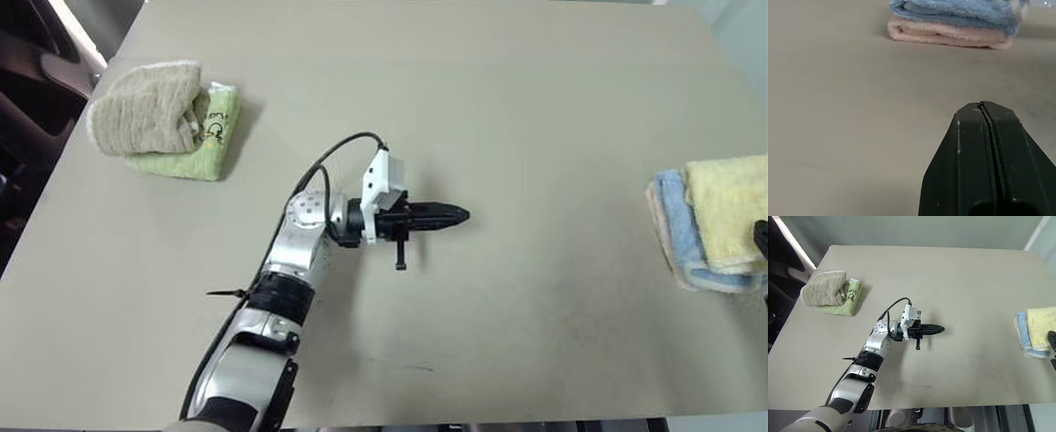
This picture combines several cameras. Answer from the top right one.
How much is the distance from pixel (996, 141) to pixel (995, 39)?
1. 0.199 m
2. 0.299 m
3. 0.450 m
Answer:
2
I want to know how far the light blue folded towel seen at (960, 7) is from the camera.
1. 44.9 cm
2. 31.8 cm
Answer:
2
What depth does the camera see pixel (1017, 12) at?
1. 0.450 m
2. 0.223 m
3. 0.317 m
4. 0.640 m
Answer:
3
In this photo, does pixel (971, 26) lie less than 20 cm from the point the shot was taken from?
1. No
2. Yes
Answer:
1
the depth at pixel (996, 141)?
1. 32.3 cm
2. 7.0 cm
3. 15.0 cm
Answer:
2
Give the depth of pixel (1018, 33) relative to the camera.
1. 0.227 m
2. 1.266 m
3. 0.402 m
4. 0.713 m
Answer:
3
